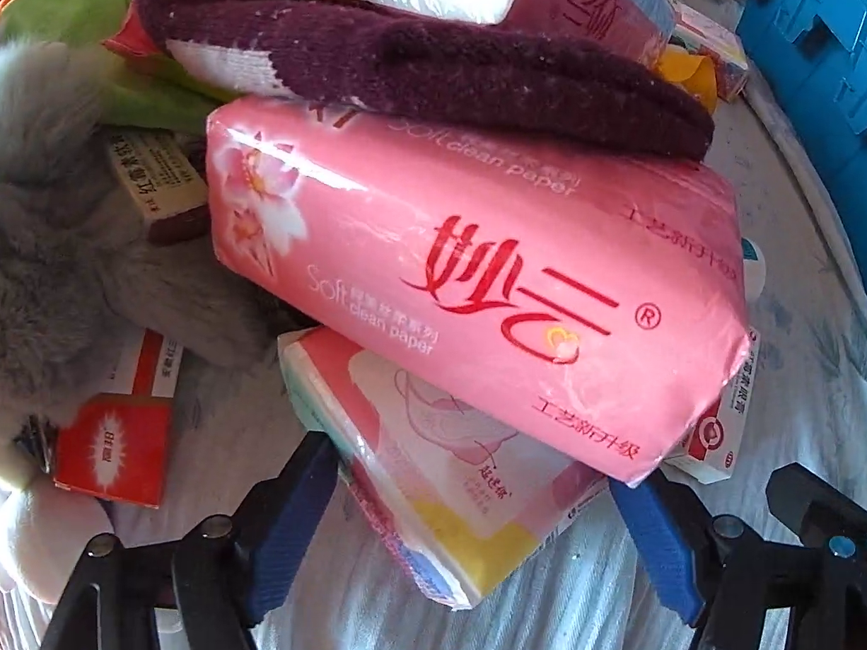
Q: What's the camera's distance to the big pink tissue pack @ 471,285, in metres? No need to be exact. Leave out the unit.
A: 0.07
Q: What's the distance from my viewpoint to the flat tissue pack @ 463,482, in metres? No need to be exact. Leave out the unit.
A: 0.09
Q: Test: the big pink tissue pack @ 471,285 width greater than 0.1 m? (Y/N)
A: N
